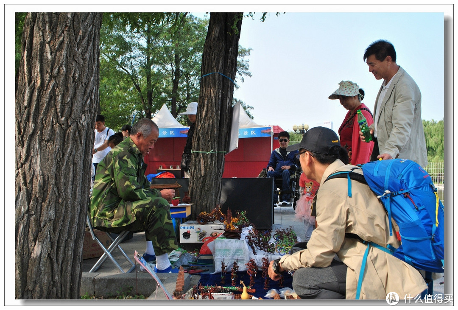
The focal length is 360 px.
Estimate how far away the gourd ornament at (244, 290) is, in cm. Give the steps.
Edge pixels: (242, 280), (243, 299)
True span ≈ 15.0 cm
Span in pixels = sqrt((243 - 242)^2 + (299 - 280)^2) = 19 px
Depth = focal length * true span / span in pixels = 360 * 15.0 / 19 = 284.2 cm
